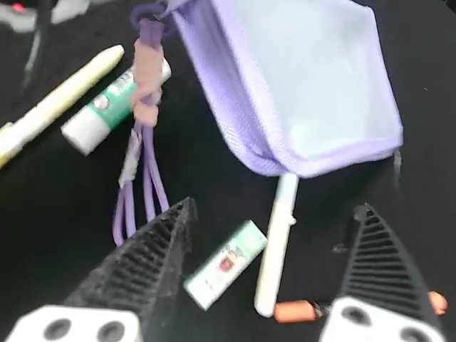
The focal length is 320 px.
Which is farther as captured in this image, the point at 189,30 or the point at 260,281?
the point at 260,281

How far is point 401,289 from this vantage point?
8.4cm

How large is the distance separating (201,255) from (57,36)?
0.591 ft

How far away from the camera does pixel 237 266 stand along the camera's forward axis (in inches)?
8.21

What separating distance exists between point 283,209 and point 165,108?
11.1cm

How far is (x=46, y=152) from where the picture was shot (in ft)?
0.669

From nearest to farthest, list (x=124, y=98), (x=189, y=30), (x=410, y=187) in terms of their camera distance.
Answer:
1. (x=189, y=30)
2. (x=124, y=98)
3. (x=410, y=187)

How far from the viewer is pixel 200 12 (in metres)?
0.152

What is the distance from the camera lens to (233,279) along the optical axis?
215 mm

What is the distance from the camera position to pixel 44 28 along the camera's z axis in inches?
8.81

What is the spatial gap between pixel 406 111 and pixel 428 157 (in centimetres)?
4.6

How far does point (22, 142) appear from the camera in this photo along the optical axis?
0.192 m

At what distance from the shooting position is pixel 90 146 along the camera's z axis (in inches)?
7.94

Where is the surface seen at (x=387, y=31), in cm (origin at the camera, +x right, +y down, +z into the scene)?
(15.9, -13.3, 31.5)

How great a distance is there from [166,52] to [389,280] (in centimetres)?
21.6

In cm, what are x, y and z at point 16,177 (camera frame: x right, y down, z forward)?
(-12.6, 0.6, 19.5)

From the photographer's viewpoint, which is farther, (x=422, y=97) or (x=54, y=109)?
(x=422, y=97)

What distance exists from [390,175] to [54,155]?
25.8 centimetres

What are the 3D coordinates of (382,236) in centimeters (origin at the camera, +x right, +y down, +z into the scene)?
(5.1, 2.2, 10.4)

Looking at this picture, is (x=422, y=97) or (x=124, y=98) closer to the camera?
(x=124, y=98)

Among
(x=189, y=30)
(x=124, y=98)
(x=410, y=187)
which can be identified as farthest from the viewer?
(x=410, y=187)

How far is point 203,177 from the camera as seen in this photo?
0.227m

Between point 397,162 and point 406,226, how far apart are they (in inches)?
2.14
